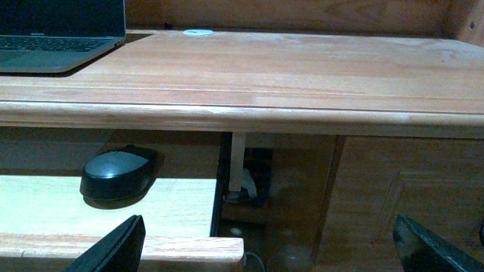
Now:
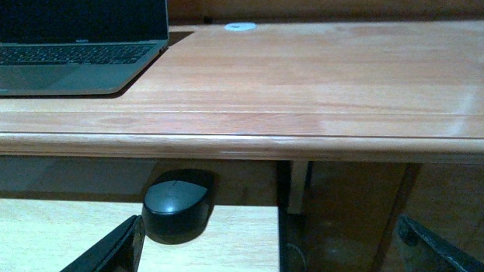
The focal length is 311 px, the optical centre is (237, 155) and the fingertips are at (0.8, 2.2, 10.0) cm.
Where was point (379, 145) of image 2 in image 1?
[302, 115]
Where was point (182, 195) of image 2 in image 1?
[122, 162]
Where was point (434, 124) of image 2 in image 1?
[352, 101]
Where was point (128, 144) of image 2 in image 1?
[70, 112]
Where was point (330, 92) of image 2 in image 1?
[268, 78]
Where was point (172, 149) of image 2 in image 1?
[114, 118]
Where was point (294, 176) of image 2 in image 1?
[233, 150]
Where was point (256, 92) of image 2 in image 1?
[201, 77]
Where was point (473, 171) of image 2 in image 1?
[389, 146]
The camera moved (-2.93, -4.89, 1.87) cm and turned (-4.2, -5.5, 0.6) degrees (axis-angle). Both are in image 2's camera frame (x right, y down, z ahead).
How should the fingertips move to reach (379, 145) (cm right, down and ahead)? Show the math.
In image 1: (302, 115)
Lens distortion: small
Without the rotation = (302, 115) rotated by (4.2, 5.5, -0.6) degrees = (334, 89)
Parallax in y = 89 - 145 = -56 px
Pixels from centre = 89 - 155 = -66 px
Depth = (focal length * move down - pixels from centre * move ahead) / parallax = (311 * (-4.89) - (-66) * 1.87) / (-56) = (-1520.79 - (-123.42)) / (-56) = -1397.37 / (-56) = 25.0 cm
Right of the camera = (x - centre x) * depth / focal length = (379 - 237) * 25.0 / 311 = 11.4 cm
Down from the camera = (y - centre y) * depth / focal length = (145 - 155) * 25.0 / 311 = -0.8 cm
From the fingertips = (right, down, depth) - fingertips = (11.4, -0.8, 25.0) - (0.8, 2.2, 10.0) = (10.6, -3.0, 15.0) cm
Would the fingertips close on that exact spot? no
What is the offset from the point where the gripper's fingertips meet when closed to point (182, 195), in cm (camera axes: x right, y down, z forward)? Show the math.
In image 1: (122, 162)
Lens distortion: small
Without the rotation = (122, 162) rotated by (4.2, 5.5, -0.6) degrees = (155, 140)
Parallax in y = 140 - 195 = -55 px
Pixels from centre = 140 - 155 = -15 px
Depth = (focal length * move down - pixels from centre * move ahead) / parallax = (311 * (-4.89) - (-15) * 1.87) / (-55) = (-1520.79 - (-28.05)) / (-55) = -1492.74 / (-55) = 27.1 cm
Right of the camera = (x - centre x) * depth / focal length = (182 - 237) * 27.1 / 311 = -4.8 cm
Down from the camera = (y - centre y) * depth / focal length = (195 - 155) * 27.1 / 311 = 3.5 cm
From the fingertips = (right, down, depth) - fingertips = (-4.8, 3.5, 27.1) - (0.8, 2.2, 10.0) = (-5.6, 1.3, 17.1) cm
Would the fingertips close on that exact spot? no
